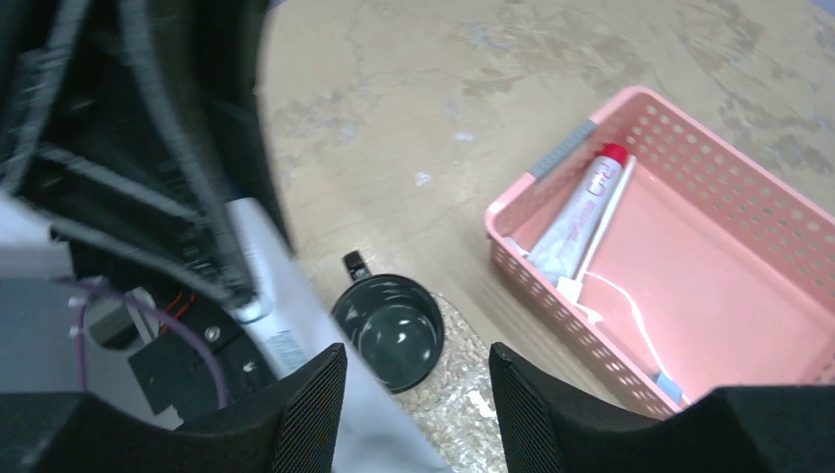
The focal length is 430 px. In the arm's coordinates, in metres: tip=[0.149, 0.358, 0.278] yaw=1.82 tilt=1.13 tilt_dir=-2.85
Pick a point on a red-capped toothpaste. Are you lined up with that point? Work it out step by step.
Red-capped toothpaste: at (581, 212)
Where the gripper would land if it went straight down: (441, 392)
Gap right in the picture ≈ 0.140 m
Gap up in the picture ≈ 0.161 m
Picture right, in the arm's axes = (cos(yaw), sin(yaw)) = (cos(1.82), sin(1.82)) = (-0.247, 0.969)
Picture up, in the arm's axes = (-sin(yaw), cos(yaw)) = (-0.969, -0.247)
Move = gap right · picture right + gap up · picture up = 0.140 · (-0.247, 0.969) + 0.161 · (-0.969, -0.247) = (-0.191, 0.096) m
Target = tip + move = (0.149, 0.358) + (-0.191, 0.096) = (-0.042, 0.454) m
Distance to move = √((-0.191)² + 0.096²) = 0.214 m
Lined up (within 0.02 m)? 0.214 ≥ 0.02, so no
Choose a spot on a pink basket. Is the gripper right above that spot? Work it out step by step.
Pink basket: at (709, 188)
Where the gripper would land if it went straight down: (441, 392)
Gap right in the picture ≈ 0.262 m
Gap up in the picture ≈ 0.178 m
Picture right, in the arm's axes = (cos(yaw), sin(yaw)) = (cos(1.82), sin(1.82)) = (-0.247, 0.969)
Picture up, in the arm's axes = (-sin(yaw), cos(yaw)) = (-0.969, -0.247)
Move = gap right · picture right + gap up · picture up = 0.262 · (-0.247, 0.969) + 0.178 · (-0.969, -0.247) = (-0.237, 0.210) m
Target = tip + move = (0.149, 0.358) + (-0.237, 0.210) = (-0.088, 0.568) m
Distance to move = √((-0.237)² + 0.210²) = 0.317 m
Lined up (within 0.02 m)? 0.317 ≥ 0.02, so no
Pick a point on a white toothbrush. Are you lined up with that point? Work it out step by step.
White toothbrush: at (609, 217)
Where the gripper would land if it went straight down: (441, 392)
Gap right in the picture ≈ 0.169 m
Gap up in the picture ≈ 0.159 m
Picture right, in the arm's axes = (cos(yaw), sin(yaw)) = (cos(1.82), sin(1.82)) = (-0.247, 0.969)
Picture up, in the arm's axes = (-sin(yaw), cos(yaw)) = (-0.969, -0.247)
Move = gap right · picture right + gap up · picture up = 0.169 · (-0.247, 0.969) + 0.159 · (-0.969, -0.247) = (-0.196, 0.124) m
Target = tip + move = (0.149, 0.358) + (-0.196, 0.124) = (-0.047, 0.482) m
Distance to move = √((-0.196)² + 0.124²) = 0.232 m
Lined up (within 0.02 m)? 0.232 ≥ 0.02, so no
